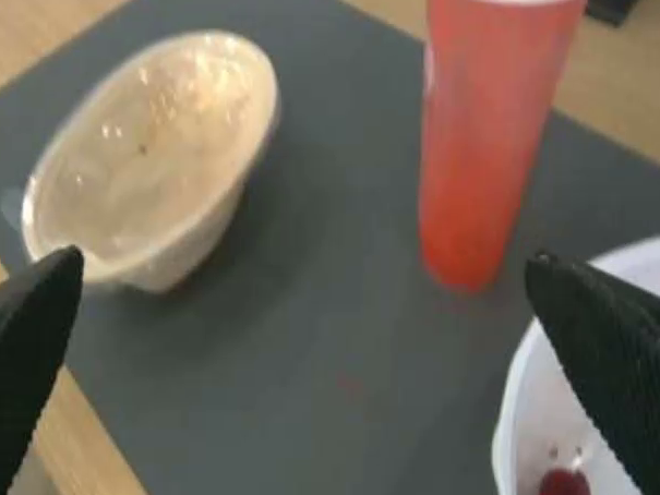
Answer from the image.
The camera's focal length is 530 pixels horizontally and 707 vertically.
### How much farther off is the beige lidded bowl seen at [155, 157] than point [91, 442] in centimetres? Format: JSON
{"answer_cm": 8.6}

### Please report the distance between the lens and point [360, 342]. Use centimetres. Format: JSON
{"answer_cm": 35.9}

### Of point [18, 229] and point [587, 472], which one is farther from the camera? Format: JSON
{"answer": "point [18, 229]"}

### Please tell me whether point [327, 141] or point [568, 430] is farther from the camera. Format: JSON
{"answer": "point [327, 141]"}

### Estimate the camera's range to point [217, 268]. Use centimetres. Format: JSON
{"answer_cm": 39.1}

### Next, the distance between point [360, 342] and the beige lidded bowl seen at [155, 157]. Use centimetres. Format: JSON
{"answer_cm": 19.6}

